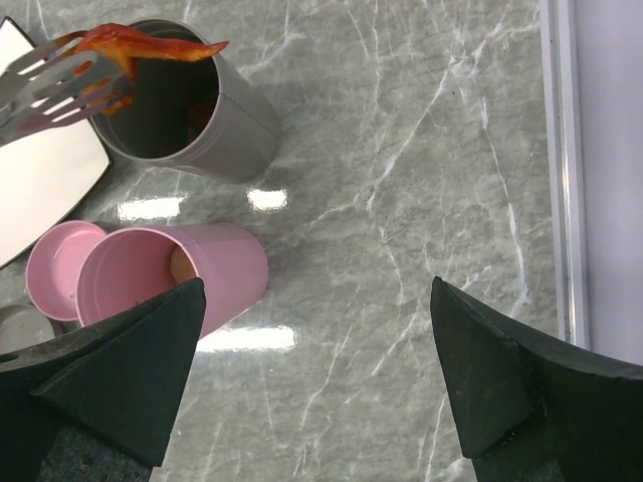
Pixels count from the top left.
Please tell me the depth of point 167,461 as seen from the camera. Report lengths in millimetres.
Around 465mm
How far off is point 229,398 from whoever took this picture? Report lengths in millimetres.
Around 450mm
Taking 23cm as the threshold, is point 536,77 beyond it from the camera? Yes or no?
Yes
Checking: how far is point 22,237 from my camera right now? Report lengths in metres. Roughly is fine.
Around 0.46m
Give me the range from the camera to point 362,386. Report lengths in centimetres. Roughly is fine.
Around 43cm
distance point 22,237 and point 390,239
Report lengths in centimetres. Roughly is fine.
Around 43cm
